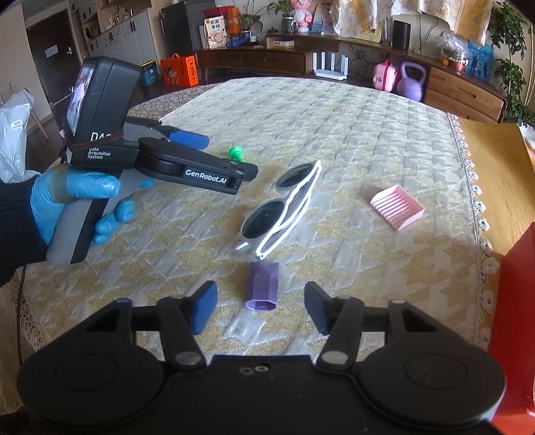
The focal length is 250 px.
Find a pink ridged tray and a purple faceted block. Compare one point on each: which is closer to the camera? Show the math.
Pink ridged tray: at (397, 206), depth ~ 22.0 cm
Purple faceted block: at (262, 290), depth ~ 16.4 cm
Comparison: 16.4 < 22.0
Closer: purple faceted block
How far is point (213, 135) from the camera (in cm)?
34.1
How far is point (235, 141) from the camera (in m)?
0.324
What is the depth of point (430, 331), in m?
0.064
